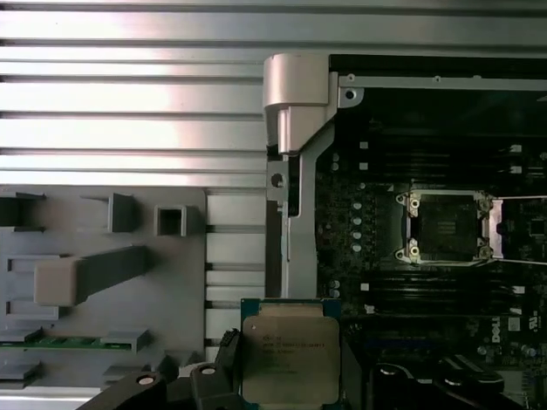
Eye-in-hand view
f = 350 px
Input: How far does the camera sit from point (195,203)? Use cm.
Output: About 36.1 cm from the camera.
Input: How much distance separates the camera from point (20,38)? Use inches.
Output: Roughly 14.7 in.
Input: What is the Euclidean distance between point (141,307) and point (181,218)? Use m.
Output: Around 0.102 m, point to point.
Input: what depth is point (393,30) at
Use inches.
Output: It's roughly 14.6 in from the lens.
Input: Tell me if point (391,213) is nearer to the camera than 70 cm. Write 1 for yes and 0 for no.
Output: 1
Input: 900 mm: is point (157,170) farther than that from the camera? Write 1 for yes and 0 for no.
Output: 0
